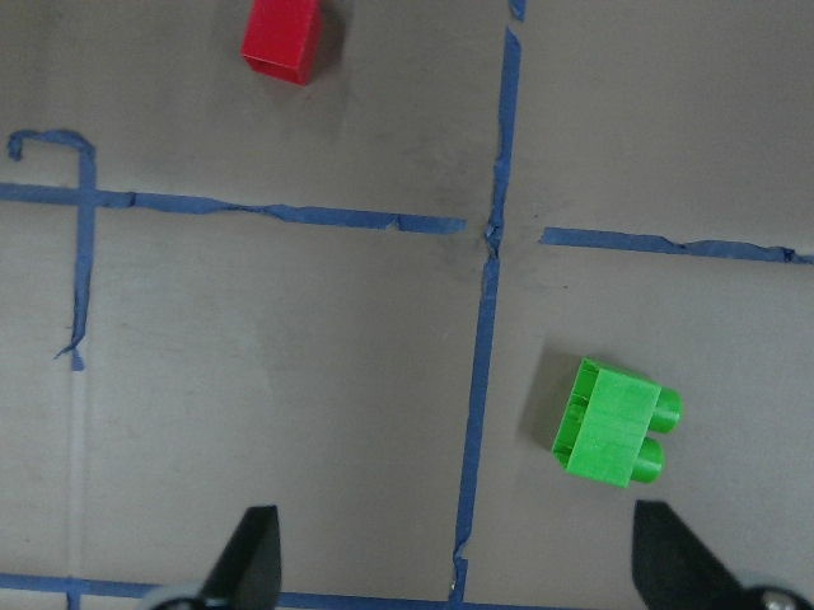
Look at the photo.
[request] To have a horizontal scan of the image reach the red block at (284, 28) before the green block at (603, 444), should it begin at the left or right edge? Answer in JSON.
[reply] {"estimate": "left"}
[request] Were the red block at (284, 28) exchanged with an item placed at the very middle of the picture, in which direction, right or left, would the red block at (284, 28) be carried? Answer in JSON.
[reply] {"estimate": "right"}
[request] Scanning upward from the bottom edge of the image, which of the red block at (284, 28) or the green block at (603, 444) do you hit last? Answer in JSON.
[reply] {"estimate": "the red block"}
